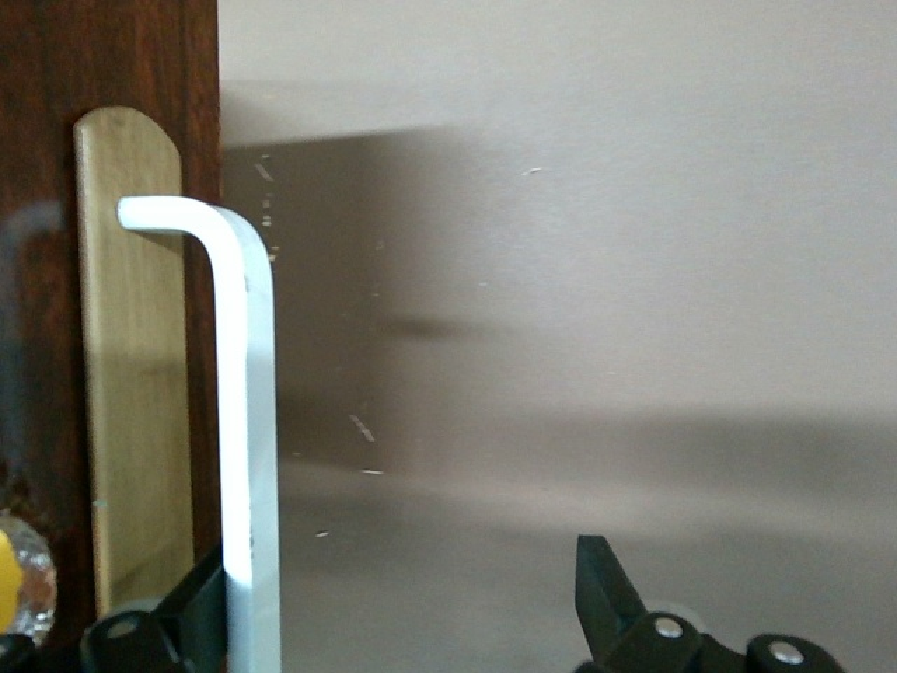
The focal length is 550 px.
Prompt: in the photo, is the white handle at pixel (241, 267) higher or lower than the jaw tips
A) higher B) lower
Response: A) higher

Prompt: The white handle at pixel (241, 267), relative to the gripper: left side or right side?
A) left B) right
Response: A) left

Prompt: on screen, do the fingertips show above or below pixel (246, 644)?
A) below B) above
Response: B) above

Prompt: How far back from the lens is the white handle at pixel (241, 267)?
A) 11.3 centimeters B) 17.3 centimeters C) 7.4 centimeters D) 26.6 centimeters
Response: A) 11.3 centimeters

